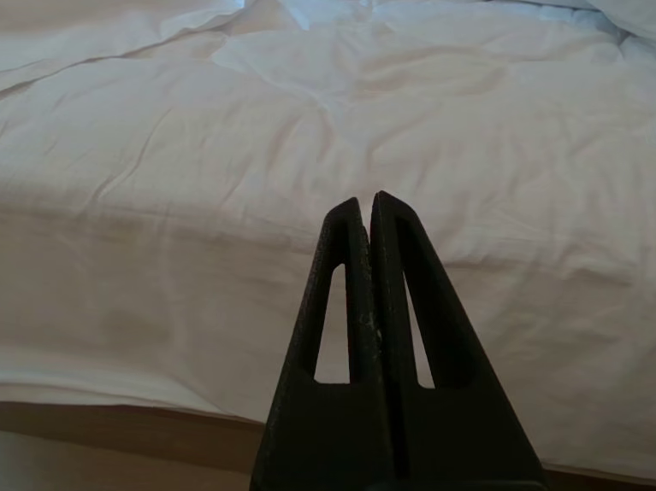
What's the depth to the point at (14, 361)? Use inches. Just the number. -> 21.9
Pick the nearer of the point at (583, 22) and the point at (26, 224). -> point at (26, 224)
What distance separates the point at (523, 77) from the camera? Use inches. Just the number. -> 22.1
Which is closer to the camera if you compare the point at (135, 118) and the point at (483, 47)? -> point at (135, 118)
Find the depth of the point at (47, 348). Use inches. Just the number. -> 21.6
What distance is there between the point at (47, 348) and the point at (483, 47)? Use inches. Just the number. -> 21.9
